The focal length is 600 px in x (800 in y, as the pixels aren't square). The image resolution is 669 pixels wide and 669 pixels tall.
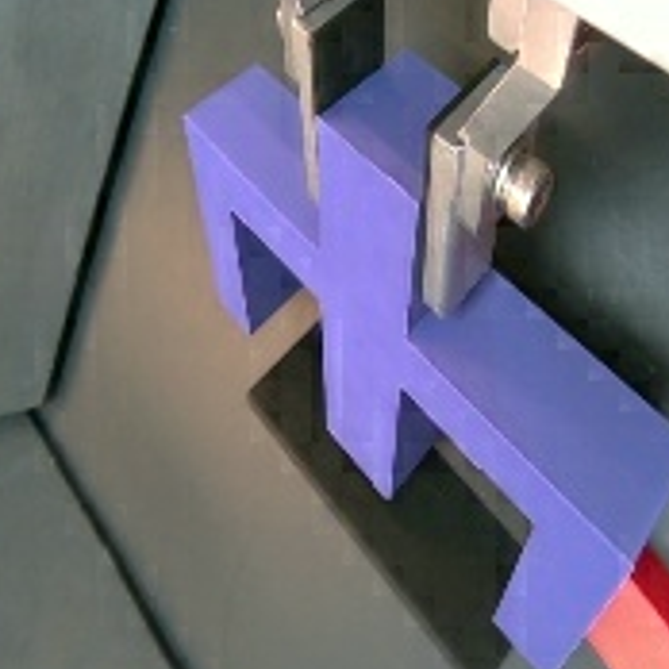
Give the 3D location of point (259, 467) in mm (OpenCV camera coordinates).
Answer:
(-36, 48, 290)

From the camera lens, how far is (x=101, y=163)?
1.063 feet

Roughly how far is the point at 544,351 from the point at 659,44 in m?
0.084

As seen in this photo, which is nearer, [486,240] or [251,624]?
[486,240]

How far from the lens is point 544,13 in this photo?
0.095 metres

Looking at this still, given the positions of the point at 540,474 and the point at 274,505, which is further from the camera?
the point at 274,505

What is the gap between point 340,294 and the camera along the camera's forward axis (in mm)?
164

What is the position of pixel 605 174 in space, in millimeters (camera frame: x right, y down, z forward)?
(91, -40, 197)

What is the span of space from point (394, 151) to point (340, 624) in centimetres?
18.8

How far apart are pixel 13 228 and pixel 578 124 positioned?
29.0cm

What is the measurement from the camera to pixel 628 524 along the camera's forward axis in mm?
124

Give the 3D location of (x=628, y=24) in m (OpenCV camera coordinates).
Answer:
(0.035, -0.028, 0.070)

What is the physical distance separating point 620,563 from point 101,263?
1.000 feet

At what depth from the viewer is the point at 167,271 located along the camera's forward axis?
12.56 inches

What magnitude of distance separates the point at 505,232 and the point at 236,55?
14.5cm

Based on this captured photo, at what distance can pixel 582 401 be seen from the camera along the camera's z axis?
139 millimetres

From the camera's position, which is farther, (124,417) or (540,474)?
(124,417)

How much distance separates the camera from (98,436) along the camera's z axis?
1.182ft

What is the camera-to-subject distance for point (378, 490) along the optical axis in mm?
203

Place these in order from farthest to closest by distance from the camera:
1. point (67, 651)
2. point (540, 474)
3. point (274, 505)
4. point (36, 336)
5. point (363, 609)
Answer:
1. point (36, 336)
2. point (67, 651)
3. point (274, 505)
4. point (363, 609)
5. point (540, 474)

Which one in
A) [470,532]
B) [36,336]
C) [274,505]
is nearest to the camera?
[470,532]

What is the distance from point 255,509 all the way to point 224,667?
7.1 centimetres

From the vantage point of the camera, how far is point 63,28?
30.1 cm
